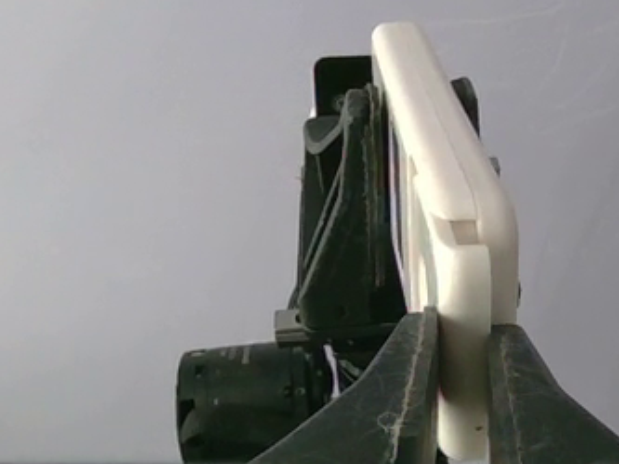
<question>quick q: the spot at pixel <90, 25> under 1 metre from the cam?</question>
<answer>yes</answer>
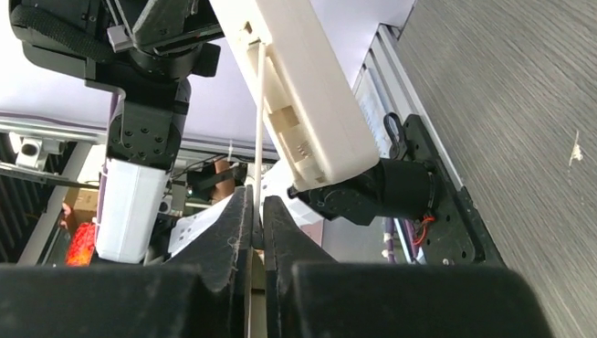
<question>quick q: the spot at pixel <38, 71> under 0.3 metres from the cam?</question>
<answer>no</answer>
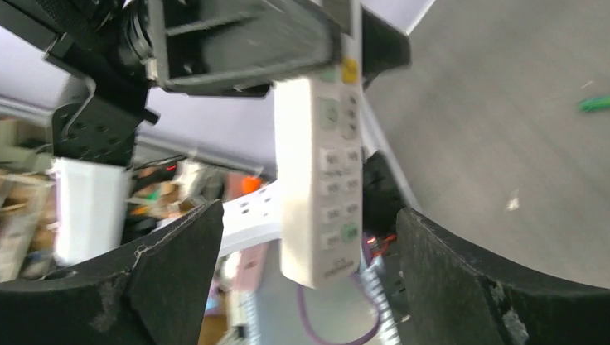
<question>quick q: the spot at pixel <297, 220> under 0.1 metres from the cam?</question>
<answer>no</answer>
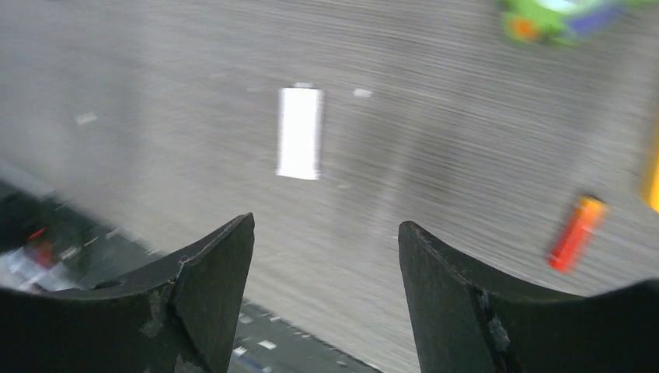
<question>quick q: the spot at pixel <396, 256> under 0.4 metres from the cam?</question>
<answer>yes</answer>
